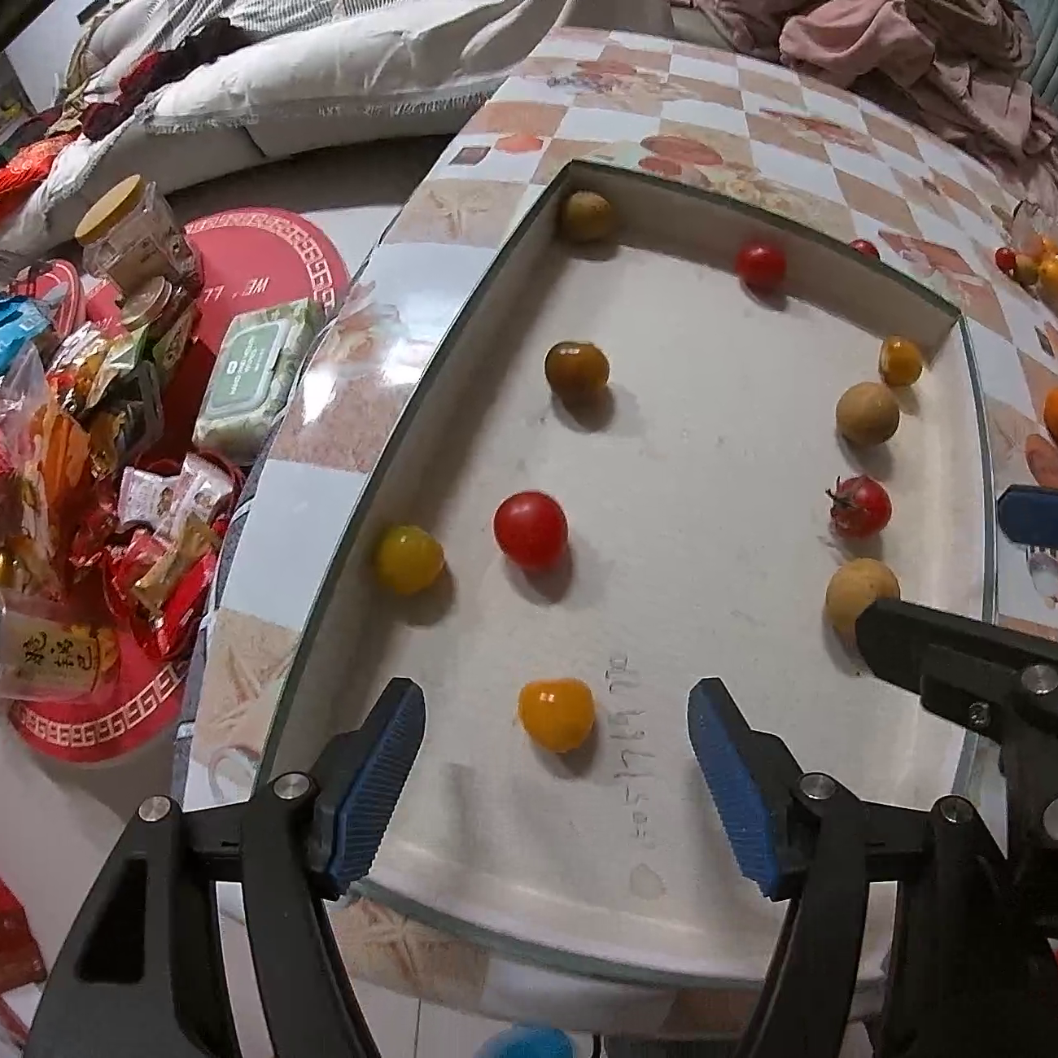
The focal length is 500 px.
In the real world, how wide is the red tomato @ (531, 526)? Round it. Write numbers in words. two centimetres
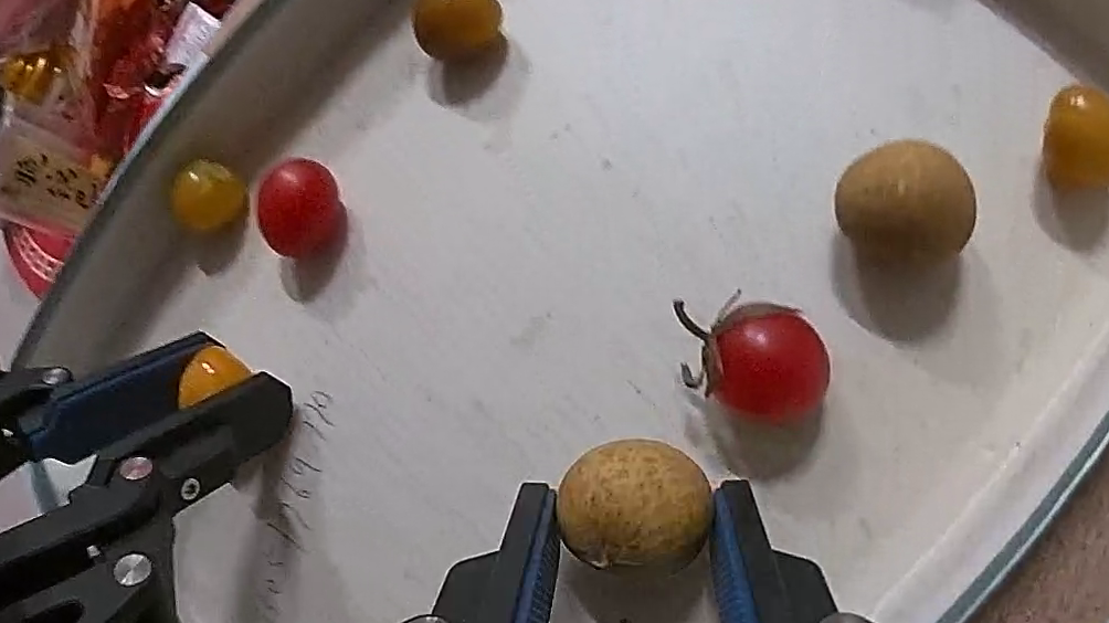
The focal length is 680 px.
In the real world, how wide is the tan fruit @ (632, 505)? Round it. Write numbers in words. three centimetres
